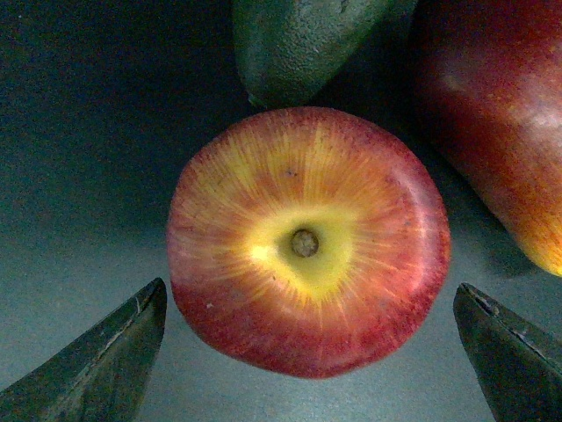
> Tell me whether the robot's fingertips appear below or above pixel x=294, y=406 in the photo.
Above
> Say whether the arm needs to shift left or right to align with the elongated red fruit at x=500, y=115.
Right
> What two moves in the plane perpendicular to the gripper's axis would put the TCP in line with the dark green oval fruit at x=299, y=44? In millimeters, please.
Left 3 mm; up 62 mm
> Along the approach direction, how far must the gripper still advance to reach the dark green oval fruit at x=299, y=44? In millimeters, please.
40 mm
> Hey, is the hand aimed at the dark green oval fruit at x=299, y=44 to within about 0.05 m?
No
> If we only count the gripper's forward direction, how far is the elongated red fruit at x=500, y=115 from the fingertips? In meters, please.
0.030 m
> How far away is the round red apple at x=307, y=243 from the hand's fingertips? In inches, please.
1.0 in
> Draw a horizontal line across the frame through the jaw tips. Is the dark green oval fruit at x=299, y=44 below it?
No
